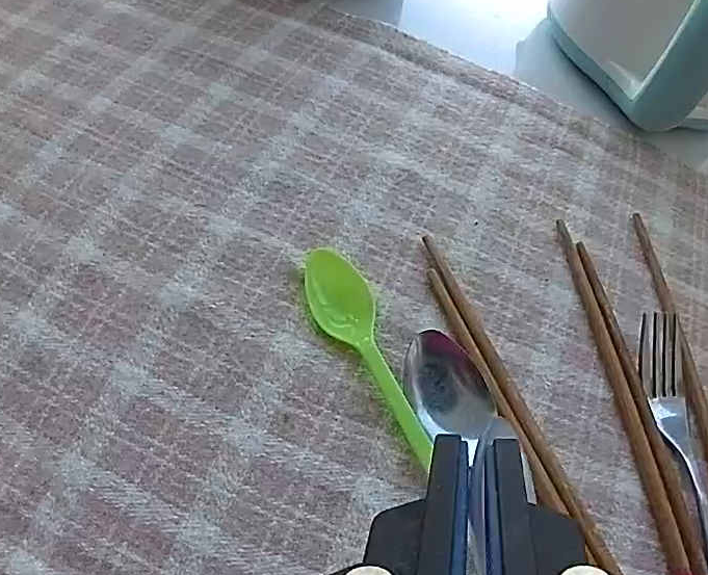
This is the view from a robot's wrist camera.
> Would the surface at (662, 310) be more than 0.5 m from the camera in this shot?
No
> The counter seen at (3, 178) — depth in m?
0.262 m
> Distance between the metal spoon seen at (443, 381) and the counter seen at (3, 178) please
I need it in m.
0.216 m
> Estimate the real-world distance between the surface at (662, 310) and the surface at (105, 40). I need it in m.
0.332 m
> How much distance separates the camera from the metal spoon seen at (443, 381) in m?
0.237 m
> Which of the two, the surface at (165, 475) or the surface at (229, 294), is further from the camera?
The surface at (229, 294)
> Is the surface at (503, 282) farther from the camera than the surface at (292, 90), or is it the other way around?
The surface at (292, 90)
> Estimate how far the surface at (292, 90) lies from the surface at (165, 475) in the physical scene. I need it in m.
0.206 m
